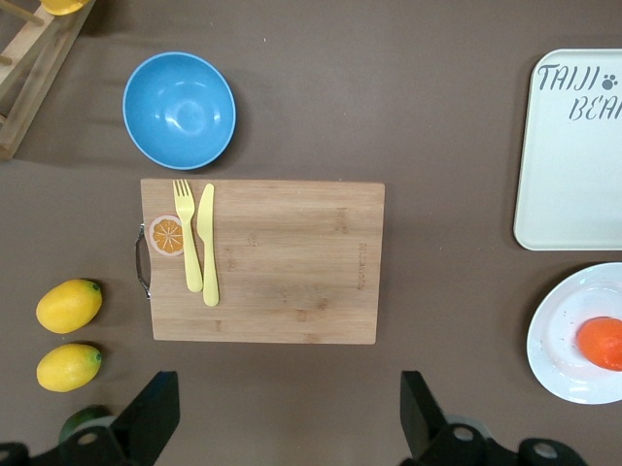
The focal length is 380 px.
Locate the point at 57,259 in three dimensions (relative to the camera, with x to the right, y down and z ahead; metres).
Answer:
(-0.368, 0.032, 0.536)

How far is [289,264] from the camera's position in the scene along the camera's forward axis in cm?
53.0

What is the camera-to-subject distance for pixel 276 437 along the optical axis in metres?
0.604

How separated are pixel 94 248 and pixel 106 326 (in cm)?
12.2

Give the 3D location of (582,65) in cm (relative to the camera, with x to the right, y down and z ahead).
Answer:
(34.5, -22.1, 48.0)

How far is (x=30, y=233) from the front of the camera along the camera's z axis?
0.527m

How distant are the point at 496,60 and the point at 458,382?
0.468 m

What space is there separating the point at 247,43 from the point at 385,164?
9.32 inches

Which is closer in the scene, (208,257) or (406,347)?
(208,257)

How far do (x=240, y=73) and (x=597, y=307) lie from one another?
608 mm

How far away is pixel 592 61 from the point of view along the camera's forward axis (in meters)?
0.479

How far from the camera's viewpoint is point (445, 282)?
0.549m

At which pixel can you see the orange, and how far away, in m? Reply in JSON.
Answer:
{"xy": [601, 343], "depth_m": 0.521}

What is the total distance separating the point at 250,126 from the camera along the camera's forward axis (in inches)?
19.63

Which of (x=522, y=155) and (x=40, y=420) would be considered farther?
(x=40, y=420)

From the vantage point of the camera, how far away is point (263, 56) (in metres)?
0.479

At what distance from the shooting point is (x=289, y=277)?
21.03 inches

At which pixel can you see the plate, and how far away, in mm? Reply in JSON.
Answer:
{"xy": [560, 341], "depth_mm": 565}

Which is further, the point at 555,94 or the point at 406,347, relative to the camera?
the point at 406,347
